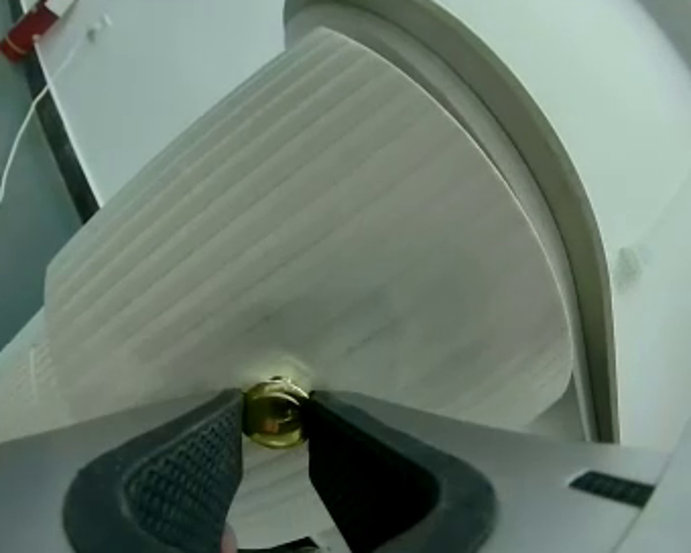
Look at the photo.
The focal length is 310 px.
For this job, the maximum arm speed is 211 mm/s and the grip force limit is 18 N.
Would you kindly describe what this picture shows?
Two dark gripper pads are closed around a small brass-coloured knob in front of a pale panel with wood-like grain, with a curved white surface to the right.
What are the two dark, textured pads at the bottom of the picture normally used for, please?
Gripping and holding objects
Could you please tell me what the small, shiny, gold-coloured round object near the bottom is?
A brass-coloured knob
Is point (547, 127) or is point (279, 3) the farther one from the camera? Format: JSON
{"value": "point (279, 3)"}
between the small brass knob near (275, 413) and point (177, 13) which is further from camera
Format: JSON
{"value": "point (177, 13)"}
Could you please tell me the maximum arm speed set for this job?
The maximum arm speed for this job is 211 mm/s.
